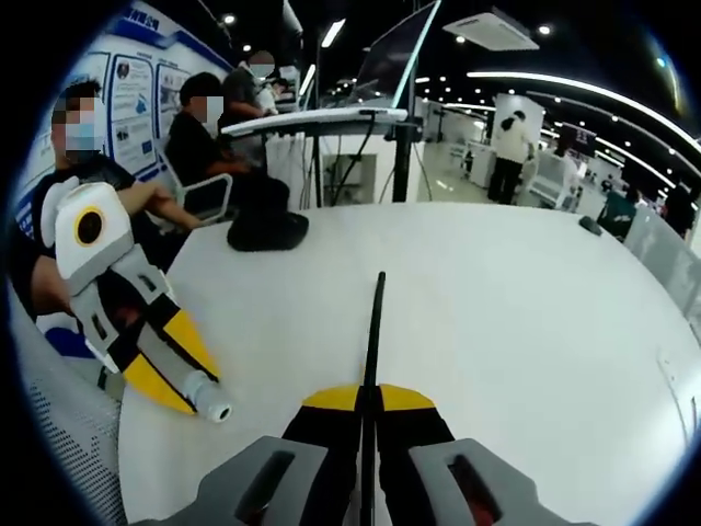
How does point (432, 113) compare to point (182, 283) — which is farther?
point (432, 113)

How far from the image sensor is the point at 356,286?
0.651 feet

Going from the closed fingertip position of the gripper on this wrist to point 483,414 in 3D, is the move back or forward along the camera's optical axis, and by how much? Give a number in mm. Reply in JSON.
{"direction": "back", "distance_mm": 19}

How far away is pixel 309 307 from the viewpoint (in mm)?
176

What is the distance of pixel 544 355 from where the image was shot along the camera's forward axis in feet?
0.446

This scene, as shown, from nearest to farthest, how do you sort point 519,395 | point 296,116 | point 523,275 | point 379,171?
point 519,395, point 523,275, point 296,116, point 379,171

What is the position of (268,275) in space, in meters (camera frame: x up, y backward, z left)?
(-0.004, -0.205, 0.084)

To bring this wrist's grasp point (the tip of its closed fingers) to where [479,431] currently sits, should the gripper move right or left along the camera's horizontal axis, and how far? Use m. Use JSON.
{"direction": "right", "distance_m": 0.066}

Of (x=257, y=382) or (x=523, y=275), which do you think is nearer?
(x=257, y=382)

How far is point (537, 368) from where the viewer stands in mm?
128

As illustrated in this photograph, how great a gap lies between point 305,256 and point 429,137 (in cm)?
560.3

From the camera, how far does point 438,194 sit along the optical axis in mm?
2746

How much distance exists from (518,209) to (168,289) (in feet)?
1.962

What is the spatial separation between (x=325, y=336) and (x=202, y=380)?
8.8 cm

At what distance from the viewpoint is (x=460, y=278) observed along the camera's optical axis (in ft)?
0.701

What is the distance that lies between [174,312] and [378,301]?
0.146 meters

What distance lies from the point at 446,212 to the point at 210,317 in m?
0.352

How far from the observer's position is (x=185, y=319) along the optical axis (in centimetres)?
11.3

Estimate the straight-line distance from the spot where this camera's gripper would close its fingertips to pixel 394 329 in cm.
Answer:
4.7

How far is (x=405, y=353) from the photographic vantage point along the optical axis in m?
0.146

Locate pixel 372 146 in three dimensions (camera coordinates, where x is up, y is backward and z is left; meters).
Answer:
(0.921, -1.527, -0.099)

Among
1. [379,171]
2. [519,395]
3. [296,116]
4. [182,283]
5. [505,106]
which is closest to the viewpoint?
[519,395]

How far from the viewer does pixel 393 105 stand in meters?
0.271

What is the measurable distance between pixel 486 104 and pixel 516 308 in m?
6.014

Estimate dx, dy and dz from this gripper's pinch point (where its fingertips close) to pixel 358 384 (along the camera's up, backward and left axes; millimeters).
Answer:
(-6, -2, 4)

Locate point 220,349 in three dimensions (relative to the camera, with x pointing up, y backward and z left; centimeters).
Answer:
(-5.5, -13.7, 9.8)

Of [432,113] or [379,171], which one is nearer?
[379,171]
